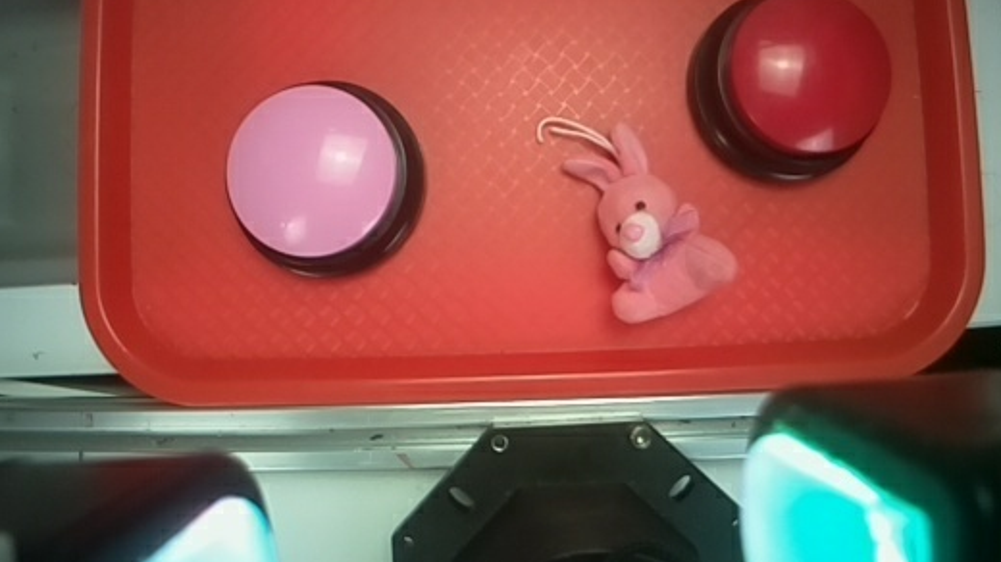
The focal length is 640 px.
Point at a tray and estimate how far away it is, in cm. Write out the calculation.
Pixel: (183, 351)
Edge pixels: (81, 98), (971, 98)
Span in the image = 971 - 81 = 890 px
True span ≈ 42.1 cm
Depth = focal length · true span / span in the image = 640 · 42.1 / 890 = 30.3 cm
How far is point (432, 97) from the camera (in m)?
0.299
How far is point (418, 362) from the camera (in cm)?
28.7
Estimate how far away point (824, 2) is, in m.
0.270
